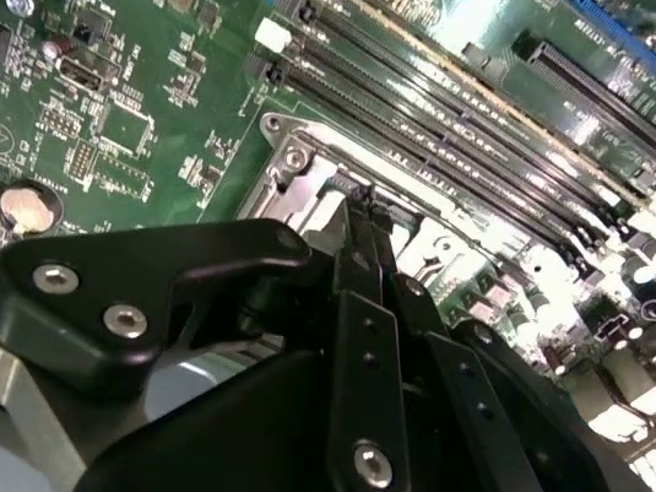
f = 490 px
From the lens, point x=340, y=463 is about 6 cm away.
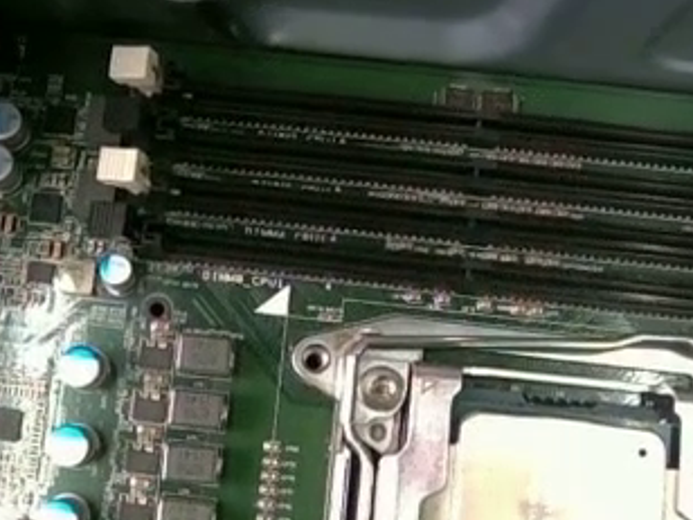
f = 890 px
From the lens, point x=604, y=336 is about 18 cm away.
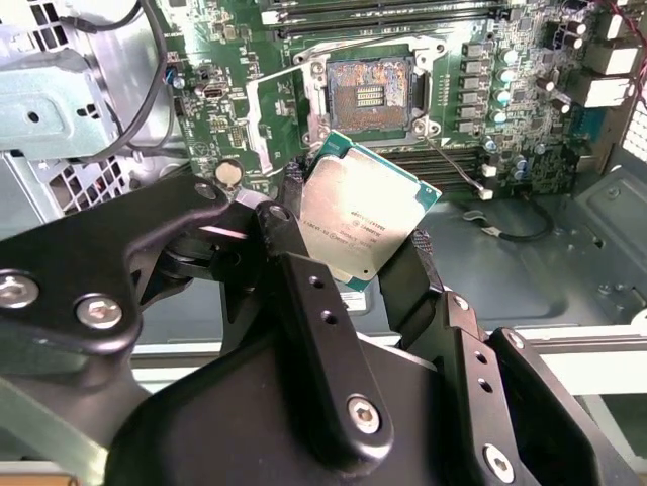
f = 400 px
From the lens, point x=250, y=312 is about 10 cm away.
